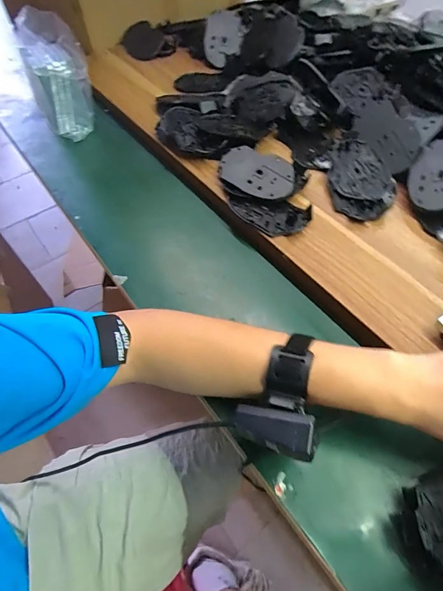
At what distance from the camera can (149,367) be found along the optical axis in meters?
0.339

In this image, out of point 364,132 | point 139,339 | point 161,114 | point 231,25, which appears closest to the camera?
point 139,339

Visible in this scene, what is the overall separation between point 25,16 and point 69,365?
53.7 cm

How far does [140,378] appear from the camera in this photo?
0.349 m

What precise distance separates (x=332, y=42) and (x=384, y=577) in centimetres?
80.7

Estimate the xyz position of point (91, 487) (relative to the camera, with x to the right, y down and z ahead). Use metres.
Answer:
(-0.159, 0.236, 0.442)

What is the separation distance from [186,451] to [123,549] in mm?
126

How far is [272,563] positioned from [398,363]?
2.800 feet

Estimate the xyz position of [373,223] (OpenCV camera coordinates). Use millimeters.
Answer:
(200, -94, 473)

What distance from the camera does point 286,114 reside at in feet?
1.864

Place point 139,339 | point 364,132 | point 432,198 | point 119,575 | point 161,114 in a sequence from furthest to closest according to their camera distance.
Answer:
point 161,114, point 364,132, point 432,198, point 119,575, point 139,339

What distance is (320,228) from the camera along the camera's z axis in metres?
0.461

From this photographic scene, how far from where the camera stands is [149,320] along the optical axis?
1.149ft

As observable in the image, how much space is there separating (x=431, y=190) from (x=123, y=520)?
1.852 ft

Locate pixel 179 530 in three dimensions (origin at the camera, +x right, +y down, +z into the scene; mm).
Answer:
(-55, 308, 471)

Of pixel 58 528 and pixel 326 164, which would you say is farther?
pixel 326 164

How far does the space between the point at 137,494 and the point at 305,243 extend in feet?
1.225

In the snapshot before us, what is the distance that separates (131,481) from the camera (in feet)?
1.469

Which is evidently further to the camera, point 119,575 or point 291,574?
point 291,574

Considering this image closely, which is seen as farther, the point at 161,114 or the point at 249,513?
the point at 249,513

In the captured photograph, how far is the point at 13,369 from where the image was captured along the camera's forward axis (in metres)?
0.258

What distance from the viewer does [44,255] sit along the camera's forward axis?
1.410 metres

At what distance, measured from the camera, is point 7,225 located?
1.505 metres
